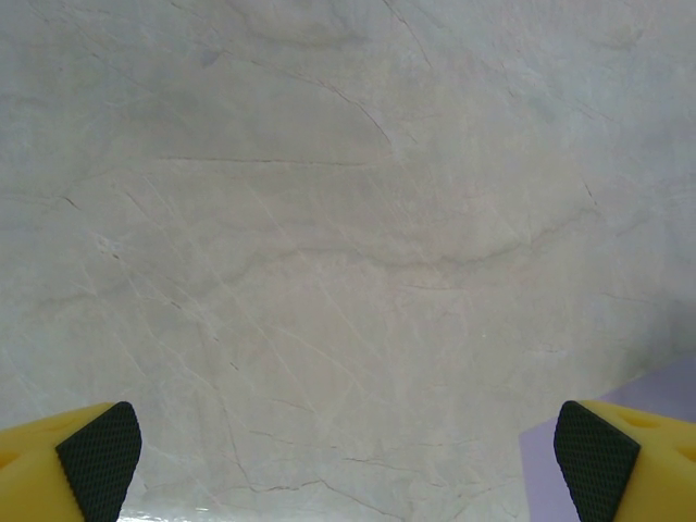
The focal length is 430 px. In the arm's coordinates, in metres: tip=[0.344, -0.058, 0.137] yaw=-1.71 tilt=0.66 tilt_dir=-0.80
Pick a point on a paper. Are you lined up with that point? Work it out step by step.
Paper: at (653, 392)
Where the gripper would land if lowered straight down: (236, 349)
Offset right in the image ≈ 0.317 m
Offset up in the image ≈ -0.056 m
Image right, in the arm's axes = (cos(yaw), sin(yaw)) = (cos(-1.71), sin(-1.71)) = (-0.139, -0.990)
Image up, in the arm's axes = (-sin(yaw), cos(yaw)) = (0.990, -0.139)
Move = offset right * image right + offset up * image up = 0.317 * (-0.139, -0.990) + (-0.056) * (0.990, -0.139) = (-0.100, -0.306) m
Target = tip + move = (0.344, -0.058) + (-0.100, -0.306) = (0.244, -0.364) m
Distance to move = sqrt((-0.100)^2 + (-0.306)^2) = 0.322 m
Lined up (within 0.02 m)? 0.322 >= 0.02, so no
